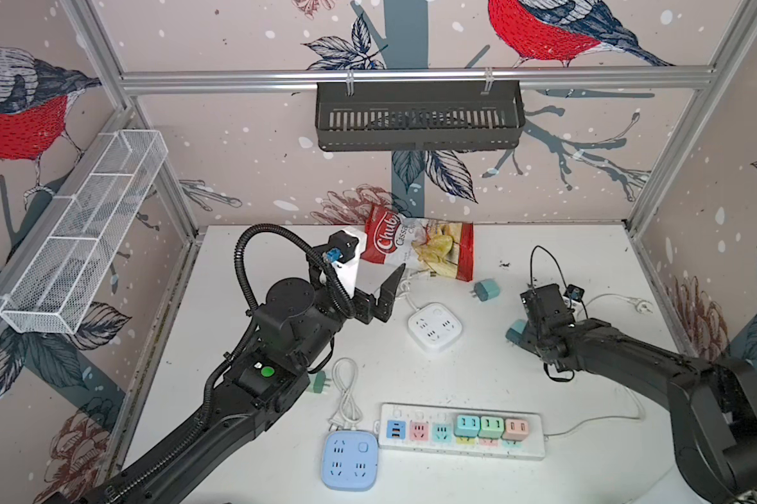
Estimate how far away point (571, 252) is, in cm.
117.2
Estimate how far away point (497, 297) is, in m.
1.081
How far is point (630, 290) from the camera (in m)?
1.100
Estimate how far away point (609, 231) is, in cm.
121.6
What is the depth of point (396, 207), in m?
1.243
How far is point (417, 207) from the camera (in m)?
1.237
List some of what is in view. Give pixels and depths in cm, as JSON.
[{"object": "green charger plug", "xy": [491, 428], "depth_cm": 81.9}, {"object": "pink charger plug", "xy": [516, 429], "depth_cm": 81.8}, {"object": "blue strip coiled cable", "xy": [350, 411], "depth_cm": 90.3}]
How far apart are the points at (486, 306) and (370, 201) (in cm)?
41.4
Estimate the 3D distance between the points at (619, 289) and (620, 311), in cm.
6.6
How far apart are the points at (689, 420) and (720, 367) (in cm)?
7.7
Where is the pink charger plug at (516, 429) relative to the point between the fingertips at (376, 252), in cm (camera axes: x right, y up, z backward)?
24.3, -30.7, -10.6
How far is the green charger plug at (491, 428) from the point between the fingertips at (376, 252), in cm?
38.0
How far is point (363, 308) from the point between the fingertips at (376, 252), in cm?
10.7
